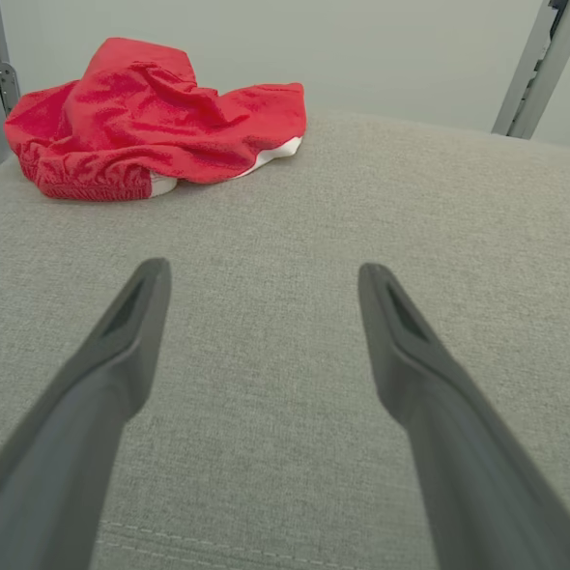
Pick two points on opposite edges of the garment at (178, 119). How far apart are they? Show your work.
Real size ≈ 26.5 cm
Edges: (7, 119), (305, 119)
Apparent size = 305 − 7 = 298 px
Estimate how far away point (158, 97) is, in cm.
40.9
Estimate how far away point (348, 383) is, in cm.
24.2
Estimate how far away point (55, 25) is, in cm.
89.0
